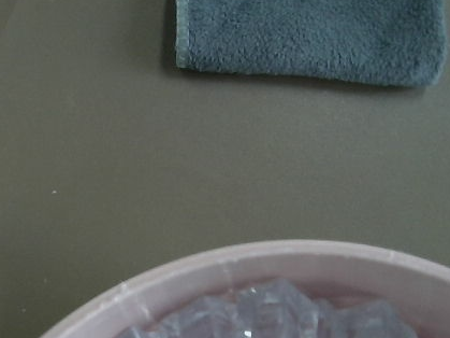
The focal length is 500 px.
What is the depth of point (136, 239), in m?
0.225
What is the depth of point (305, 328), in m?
0.156
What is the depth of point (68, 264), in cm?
22.3
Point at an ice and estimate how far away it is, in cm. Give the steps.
Location: (278, 318)
Opposite edges: (241, 328), (316, 328)
Size in pixels = 316 - 241 = 75 px
Real size ≈ 2.3 cm
Depth = focal length × real size / size in pixels = 500 × 2.3 / 75 = 15.3 cm
